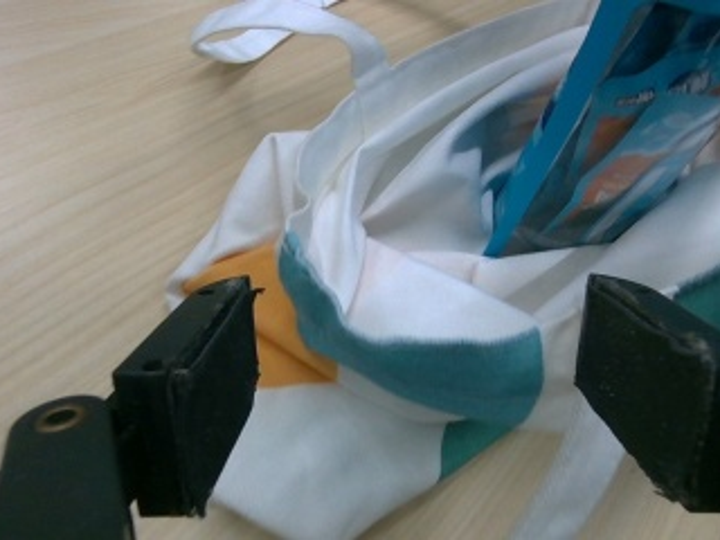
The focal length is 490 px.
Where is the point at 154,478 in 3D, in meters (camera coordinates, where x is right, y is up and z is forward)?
(-0.029, -0.029, 0.070)

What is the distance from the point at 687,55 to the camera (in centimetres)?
15.9

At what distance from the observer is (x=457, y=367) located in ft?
0.492

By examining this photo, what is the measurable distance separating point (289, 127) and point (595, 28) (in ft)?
0.596

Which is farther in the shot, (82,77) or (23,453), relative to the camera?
(82,77)

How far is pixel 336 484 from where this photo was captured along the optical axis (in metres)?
0.175

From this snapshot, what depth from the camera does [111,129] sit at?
0.888 feet

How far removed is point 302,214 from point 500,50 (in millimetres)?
153

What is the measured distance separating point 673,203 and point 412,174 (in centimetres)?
12.2

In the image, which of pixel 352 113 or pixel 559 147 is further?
pixel 352 113

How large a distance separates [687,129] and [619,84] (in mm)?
45

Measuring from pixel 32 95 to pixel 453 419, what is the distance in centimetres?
28.2

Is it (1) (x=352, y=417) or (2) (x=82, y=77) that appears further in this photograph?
(2) (x=82, y=77)

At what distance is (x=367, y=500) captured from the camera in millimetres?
175

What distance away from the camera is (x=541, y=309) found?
0.730ft

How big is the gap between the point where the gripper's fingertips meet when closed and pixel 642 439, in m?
0.052

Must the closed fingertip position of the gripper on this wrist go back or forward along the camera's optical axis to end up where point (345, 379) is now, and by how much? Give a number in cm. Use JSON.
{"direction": "forward", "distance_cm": 8.0}

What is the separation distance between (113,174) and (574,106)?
21.9 cm

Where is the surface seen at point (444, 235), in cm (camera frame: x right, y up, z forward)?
(4.3, 1.8, 24.5)

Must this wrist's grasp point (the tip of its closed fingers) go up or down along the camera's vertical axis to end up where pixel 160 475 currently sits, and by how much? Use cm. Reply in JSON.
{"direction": "down", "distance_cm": 2.1}

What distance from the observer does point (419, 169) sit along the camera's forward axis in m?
0.238

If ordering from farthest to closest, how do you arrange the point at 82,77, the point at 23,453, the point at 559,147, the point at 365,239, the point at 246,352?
the point at 82,77
the point at 365,239
the point at 559,147
the point at 246,352
the point at 23,453

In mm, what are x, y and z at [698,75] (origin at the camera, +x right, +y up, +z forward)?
(120, 69, 167)

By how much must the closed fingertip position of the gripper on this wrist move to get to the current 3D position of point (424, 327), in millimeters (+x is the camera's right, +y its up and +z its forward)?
(11, -15, 80)

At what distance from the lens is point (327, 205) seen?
0.229 meters

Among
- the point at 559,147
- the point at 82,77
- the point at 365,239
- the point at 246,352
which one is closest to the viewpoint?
the point at 246,352

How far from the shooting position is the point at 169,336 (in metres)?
0.077
